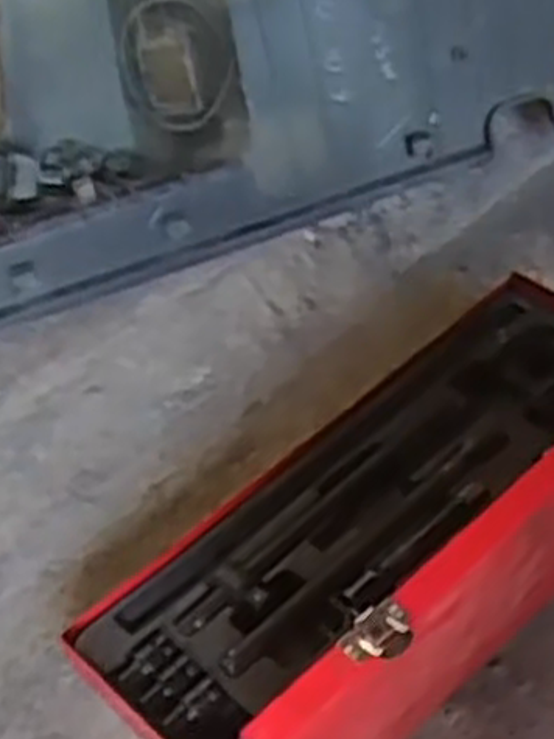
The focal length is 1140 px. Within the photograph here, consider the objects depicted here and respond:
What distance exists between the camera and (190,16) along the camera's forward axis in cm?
86.8

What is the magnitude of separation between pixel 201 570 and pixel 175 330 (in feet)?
0.679

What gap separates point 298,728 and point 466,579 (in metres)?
0.107

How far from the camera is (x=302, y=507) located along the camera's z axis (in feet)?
2.470

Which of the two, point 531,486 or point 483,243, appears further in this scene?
point 483,243

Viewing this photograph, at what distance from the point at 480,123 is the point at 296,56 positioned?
0.620 ft

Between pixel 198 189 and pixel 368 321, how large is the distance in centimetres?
15.9

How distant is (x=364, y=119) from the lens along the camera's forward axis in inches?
36.14

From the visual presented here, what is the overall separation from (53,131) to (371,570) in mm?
450

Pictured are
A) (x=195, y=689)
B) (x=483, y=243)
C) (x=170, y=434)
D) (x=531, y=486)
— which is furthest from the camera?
(x=483, y=243)

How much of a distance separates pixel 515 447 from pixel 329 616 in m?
0.180

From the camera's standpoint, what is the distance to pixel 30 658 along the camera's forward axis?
730 millimetres

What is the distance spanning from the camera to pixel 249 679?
2.187ft

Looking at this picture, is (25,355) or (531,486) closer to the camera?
(531,486)

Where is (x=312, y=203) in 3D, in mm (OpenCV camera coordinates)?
(28, -128, 922)

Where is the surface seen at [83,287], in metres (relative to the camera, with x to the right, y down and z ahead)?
(-0.141, -0.058, 0.863)

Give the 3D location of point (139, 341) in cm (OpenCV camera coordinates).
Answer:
(-9.9, -1.8, 84.5)

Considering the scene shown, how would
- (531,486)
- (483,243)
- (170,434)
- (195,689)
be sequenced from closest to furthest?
(531,486)
(195,689)
(170,434)
(483,243)

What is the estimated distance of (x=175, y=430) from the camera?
83.5cm

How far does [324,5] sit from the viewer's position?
2.864ft

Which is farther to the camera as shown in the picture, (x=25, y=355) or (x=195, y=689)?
(x=25, y=355)

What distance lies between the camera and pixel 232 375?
2.844ft

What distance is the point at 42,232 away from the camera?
85.1 cm
